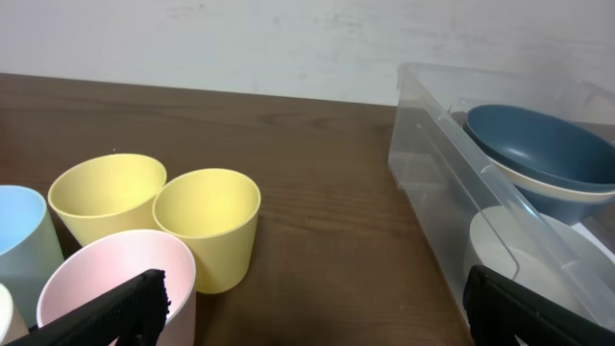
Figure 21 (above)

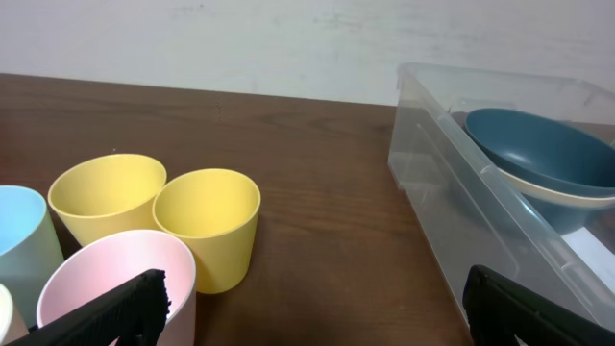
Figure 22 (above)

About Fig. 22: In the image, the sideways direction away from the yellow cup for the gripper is right.
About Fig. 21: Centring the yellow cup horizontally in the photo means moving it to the right.
